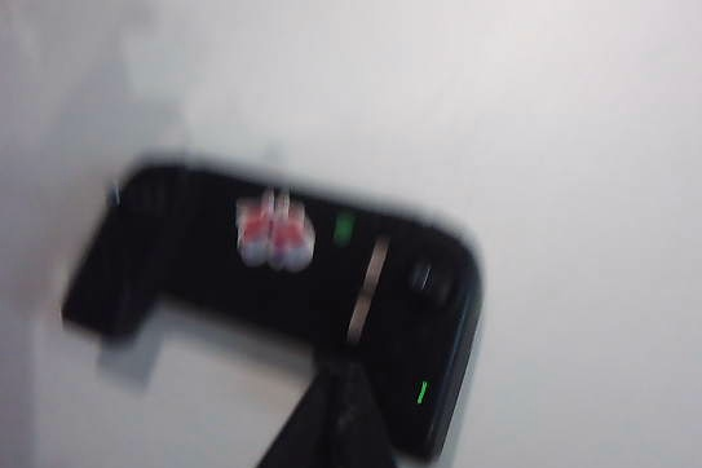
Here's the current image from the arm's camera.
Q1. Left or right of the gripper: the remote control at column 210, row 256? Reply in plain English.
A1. Measured against the claw, the remote control at column 210, row 256 lies left.

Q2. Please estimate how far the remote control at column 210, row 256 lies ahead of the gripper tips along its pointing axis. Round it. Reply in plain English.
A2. Projected onto the approach axis, the distance from the fingertips to the remote control at column 210, row 256 comes to 7 inches.

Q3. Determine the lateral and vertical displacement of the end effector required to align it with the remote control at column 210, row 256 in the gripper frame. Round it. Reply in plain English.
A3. To center the remote control at column 210, row 256 on the tool axis, the gripper moves 4 inches to the left and 5 inches down.

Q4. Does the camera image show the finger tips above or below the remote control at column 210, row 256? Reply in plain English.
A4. The finger tips appear below the remote control at column 210, row 256 in the camera image.

